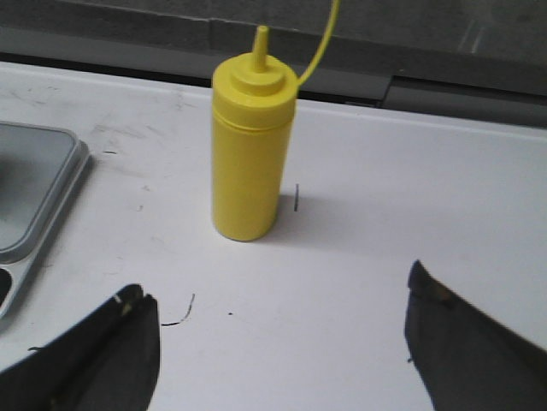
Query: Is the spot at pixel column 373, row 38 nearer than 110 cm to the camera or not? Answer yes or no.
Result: Yes.
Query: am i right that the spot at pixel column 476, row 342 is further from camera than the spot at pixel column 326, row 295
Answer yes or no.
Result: No.
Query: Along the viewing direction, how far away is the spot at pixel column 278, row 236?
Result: 41.5 cm.
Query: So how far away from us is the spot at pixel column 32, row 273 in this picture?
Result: 36.2 cm.
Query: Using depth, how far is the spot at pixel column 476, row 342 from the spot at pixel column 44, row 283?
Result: 36.3 cm.
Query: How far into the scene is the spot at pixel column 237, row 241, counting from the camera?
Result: 40.6 cm.
